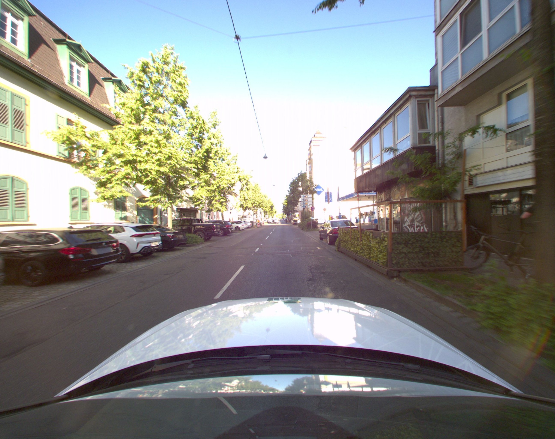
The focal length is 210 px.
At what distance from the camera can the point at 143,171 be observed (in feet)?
40.8

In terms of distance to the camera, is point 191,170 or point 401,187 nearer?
point 401,187

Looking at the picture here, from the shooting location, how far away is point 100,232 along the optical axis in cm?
670

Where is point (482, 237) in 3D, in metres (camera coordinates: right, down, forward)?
(4.97, 0.46, 5.15)

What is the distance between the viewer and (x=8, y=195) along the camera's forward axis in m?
9.41

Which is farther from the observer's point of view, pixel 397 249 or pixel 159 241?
pixel 159 241

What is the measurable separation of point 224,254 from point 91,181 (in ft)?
37.0

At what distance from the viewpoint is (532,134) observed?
108 inches

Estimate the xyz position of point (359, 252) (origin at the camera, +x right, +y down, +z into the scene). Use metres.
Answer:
(2.65, 1.15, 7.04)

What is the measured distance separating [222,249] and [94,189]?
33.3ft

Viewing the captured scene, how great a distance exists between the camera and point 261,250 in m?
10.2

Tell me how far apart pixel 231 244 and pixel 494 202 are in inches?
533

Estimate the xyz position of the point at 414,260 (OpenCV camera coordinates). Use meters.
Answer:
(3.34, 1.04, 5.20)

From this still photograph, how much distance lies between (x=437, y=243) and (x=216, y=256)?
7.79 m

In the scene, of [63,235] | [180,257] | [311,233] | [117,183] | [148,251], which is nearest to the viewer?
[63,235]

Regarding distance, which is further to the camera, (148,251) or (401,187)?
(401,187)

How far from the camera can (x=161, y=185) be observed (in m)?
13.6

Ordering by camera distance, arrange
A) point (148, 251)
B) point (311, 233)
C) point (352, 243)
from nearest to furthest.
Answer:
point (352, 243) → point (148, 251) → point (311, 233)

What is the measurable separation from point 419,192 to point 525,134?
6973 mm

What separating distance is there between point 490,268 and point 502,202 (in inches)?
341

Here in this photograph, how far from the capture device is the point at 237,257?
8.58 metres

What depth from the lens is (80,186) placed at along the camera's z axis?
12.8 meters

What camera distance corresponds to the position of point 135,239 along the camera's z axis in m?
8.28
